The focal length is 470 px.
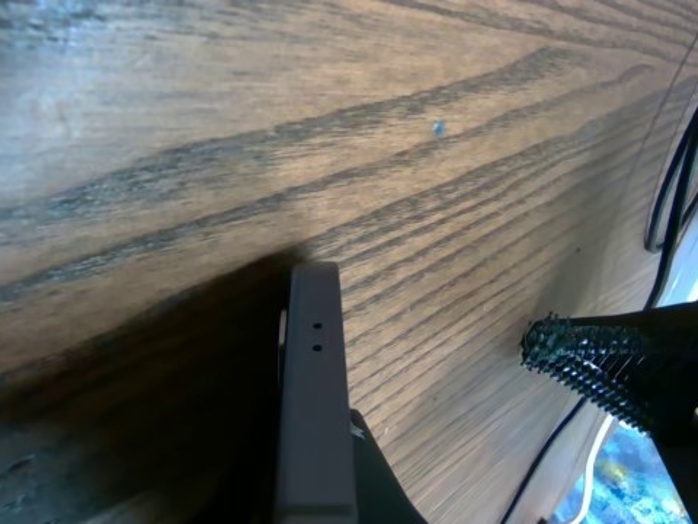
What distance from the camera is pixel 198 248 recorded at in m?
0.067

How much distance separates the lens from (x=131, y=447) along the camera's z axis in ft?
0.238

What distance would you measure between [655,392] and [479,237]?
0.433ft

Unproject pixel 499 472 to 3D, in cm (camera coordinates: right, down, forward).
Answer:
(8.9, 12.5, 28.6)

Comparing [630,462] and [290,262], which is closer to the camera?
[290,262]

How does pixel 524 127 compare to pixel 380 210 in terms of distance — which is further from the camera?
pixel 524 127

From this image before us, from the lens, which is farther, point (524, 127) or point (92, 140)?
point (524, 127)

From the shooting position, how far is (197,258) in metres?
0.067

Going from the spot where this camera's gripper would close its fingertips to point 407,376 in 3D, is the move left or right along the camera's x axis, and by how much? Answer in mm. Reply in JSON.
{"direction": "right", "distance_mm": 24}

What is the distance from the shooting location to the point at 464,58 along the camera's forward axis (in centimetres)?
9.4

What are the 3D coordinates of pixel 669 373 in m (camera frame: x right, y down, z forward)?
(0.130, 0.045, 0.199)

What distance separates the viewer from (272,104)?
66 millimetres

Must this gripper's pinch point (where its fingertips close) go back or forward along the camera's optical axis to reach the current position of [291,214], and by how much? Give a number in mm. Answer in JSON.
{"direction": "back", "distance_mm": 17}

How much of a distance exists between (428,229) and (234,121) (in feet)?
0.195

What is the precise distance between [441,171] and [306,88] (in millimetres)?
44

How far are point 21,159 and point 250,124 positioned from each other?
29mm

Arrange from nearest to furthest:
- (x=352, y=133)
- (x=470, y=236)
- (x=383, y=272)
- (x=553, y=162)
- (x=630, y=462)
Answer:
(x=352, y=133) → (x=383, y=272) → (x=470, y=236) → (x=553, y=162) → (x=630, y=462)

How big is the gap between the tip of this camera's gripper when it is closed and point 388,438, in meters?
0.057

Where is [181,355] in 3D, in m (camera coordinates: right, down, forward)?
(-0.026, 0.015, 0.072)

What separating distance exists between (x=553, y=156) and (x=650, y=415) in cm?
13.5

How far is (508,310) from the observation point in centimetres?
17.4

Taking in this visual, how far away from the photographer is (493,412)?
21.9 cm

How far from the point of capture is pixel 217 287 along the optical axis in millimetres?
72

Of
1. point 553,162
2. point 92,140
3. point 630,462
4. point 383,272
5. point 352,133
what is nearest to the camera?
point 92,140

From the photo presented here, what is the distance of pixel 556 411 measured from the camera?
12.95 inches

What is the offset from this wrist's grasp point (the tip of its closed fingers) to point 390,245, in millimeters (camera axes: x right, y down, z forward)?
(16, -37, 7)

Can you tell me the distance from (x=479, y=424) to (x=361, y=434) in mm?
147
